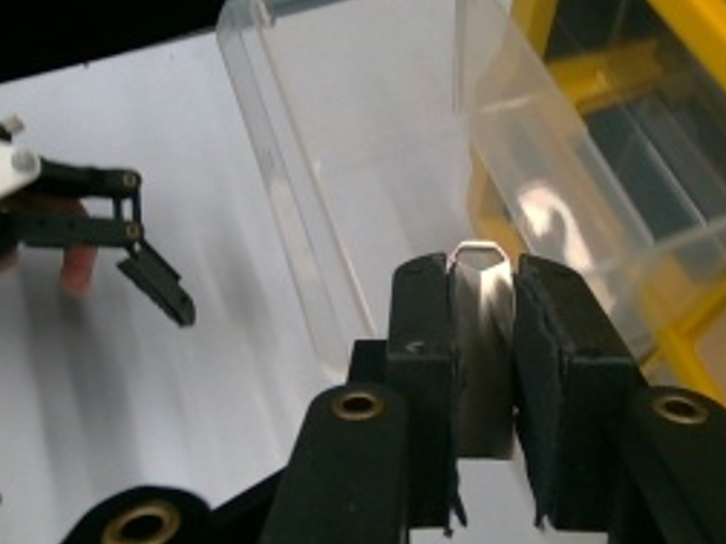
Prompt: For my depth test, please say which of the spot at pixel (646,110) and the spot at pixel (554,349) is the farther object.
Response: the spot at pixel (646,110)

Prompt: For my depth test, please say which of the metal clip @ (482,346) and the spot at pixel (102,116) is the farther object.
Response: the spot at pixel (102,116)

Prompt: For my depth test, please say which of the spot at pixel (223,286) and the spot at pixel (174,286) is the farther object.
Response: the spot at pixel (223,286)

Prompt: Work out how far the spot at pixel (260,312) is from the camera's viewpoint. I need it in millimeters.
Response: ~354 mm

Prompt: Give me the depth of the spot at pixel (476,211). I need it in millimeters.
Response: ~346 mm

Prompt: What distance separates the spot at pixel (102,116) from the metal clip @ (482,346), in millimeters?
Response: ~401 mm

